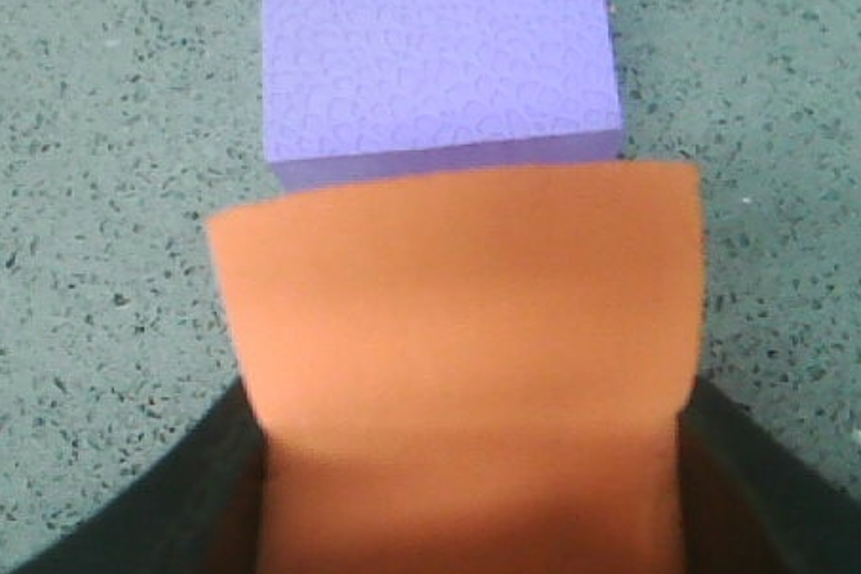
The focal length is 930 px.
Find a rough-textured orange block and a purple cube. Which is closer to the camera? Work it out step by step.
Rough-textured orange block: at (466, 346), depth ≈ 10.2 cm
Purple cube: at (438, 18), depth ≈ 16.2 cm
Depths: 10.2 < 16.2
Closer to the camera: rough-textured orange block
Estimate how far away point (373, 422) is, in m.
0.102
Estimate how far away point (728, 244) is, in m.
0.206
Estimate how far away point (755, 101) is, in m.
0.218
